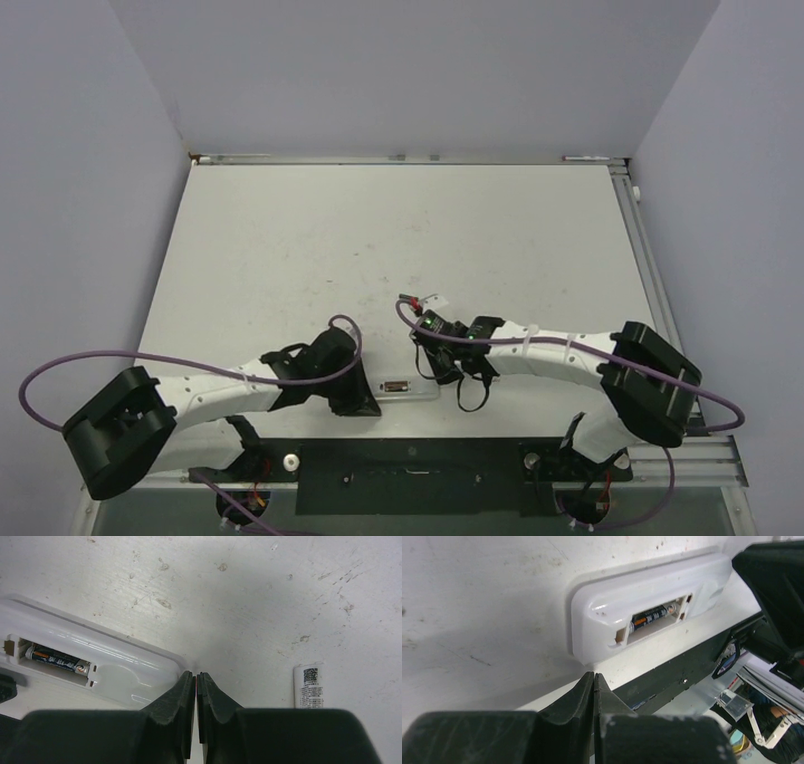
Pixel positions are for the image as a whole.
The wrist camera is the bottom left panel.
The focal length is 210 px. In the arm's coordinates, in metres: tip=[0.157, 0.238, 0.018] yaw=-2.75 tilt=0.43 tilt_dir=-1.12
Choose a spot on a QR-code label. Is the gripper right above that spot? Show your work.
QR-code label: at (309, 686)
Spot straight below the gripper: (195, 674)
Gap right in the image ≈ 0.090 m
Gap up in the image ≈ -0.015 m
Image right, in the arm's axes = (cos(yaw), sin(yaw)) = (cos(-2.75), sin(-2.75)) = (-0.924, -0.382)
Image up, in the arm's axes = (-sin(yaw), cos(yaw)) = (0.382, -0.924)
Move = gap right * image right + gap up * image up = 0.090 * (-0.924, -0.382) + (-0.015) * (0.382, -0.924) = (-0.089, -0.021) m
New position = tip + move = (0.157, 0.238) + (-0.089, -0.021) = (0.068, 0.217) m
Distance to move = sqrt((-0.089)^2 + (-0.021)^2) = 0.091 m
Lined up (within 0.02 m)? 0.091 >= 0.02, so no
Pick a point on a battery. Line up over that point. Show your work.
Battery: at (56, 660)
Spot straight below the gripper: (195, 674)
Gap right in the image ≈ -0.094 m
Gap up in the image ≈ 0.014 m
Image right, in the arm's axes = (cos(yaw), sin(yaw)) = (cos(-2.75), sin(-2.75)) = (-0.924, -0.382)
Image up, in the arm's axes = (-sin(yaw), cos(yaw)) = (0.382, -0.924)
Move = gap right * image right + gap up * image up = -0.094 * (-0.924, -0.382) + 0.014 * (0.382, -0.924) = (0.092, 0.023) m
New position = tip + move = (0.157, 0.238) + (0.092, 0.023) = (0.249, 0.261) m
Distance to move = sqrt(0.092^2 + 0.023^2) = 0.095 m
Lined up already (within 0.02 m)? 0.095 >= 0.02, so no
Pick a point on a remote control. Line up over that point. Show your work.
Remote control: at (119, 671)
Spot straight below the gripper: (195, 674)
Gap right in the image ≈ -0.051 m
Gap up in the image ≈ 0.007 m
Image right, in the arm's axes = (cos(yaw), sin(yaw)) = (cos(-2.75), sin(-2.75)) = (-0.924, -0.382)
Image up, in the arm's axes = (-sin(yaw), cos(yaw)) = (0.382, -0.924)
Move = gap right * image right + gap up * image up = -0.051 * (-0.924, -0.382) + 0.007 * (0.382, -0.924) = (0.050, 0.013) m
New position = tip + move = (0.157, 0.238) + (0.050, 0.013) = (0.207, 0.251) m
Distance to move = sqrt(0.050^2 + 0.013^2) = 0.052 m
Lined up already (within 0.02 m)? 0.052 >= 0.02, so no
